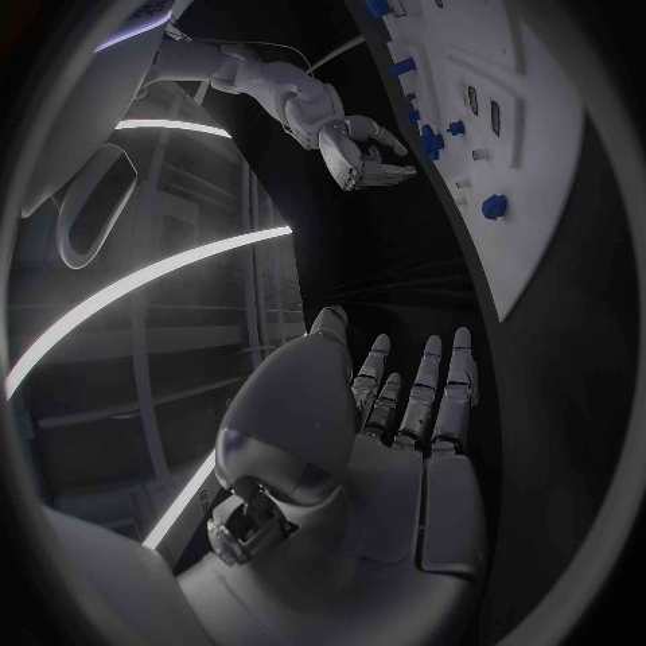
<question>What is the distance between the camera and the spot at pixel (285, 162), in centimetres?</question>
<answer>The z-distance from the camera to the spot at pixel (285, 162) is 114.4 cm.</answer>
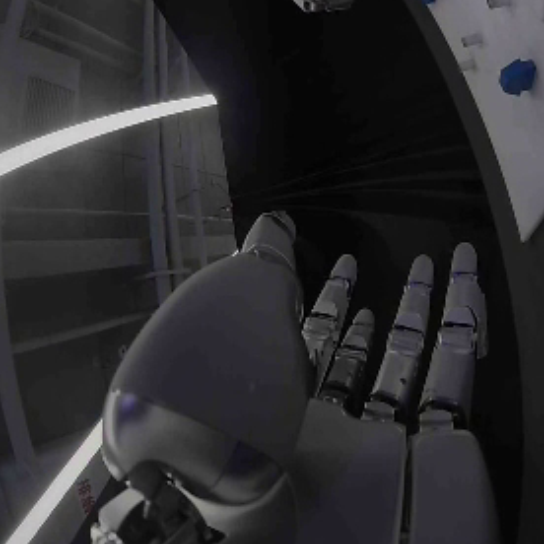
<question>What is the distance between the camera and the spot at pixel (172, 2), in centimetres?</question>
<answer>The z-distance from the camera to the spot at pixel (172, 2) is 108.6 cm.</answer>
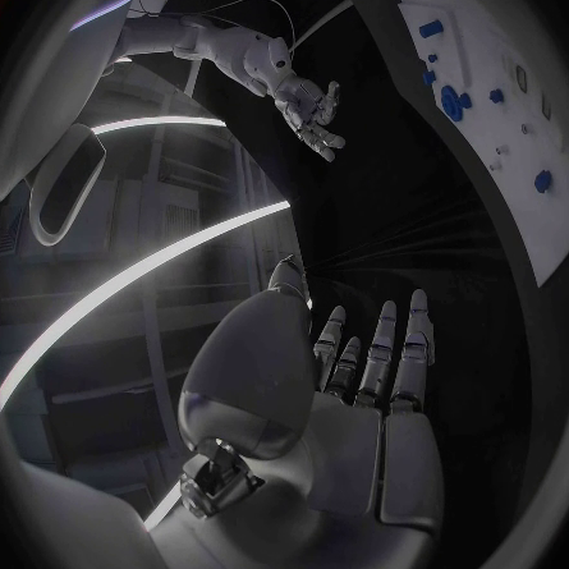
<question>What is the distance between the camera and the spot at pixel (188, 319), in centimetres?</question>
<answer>The z-distance from the camera to the spot at pixel (188, 319) is 173.3 cm.</answer>
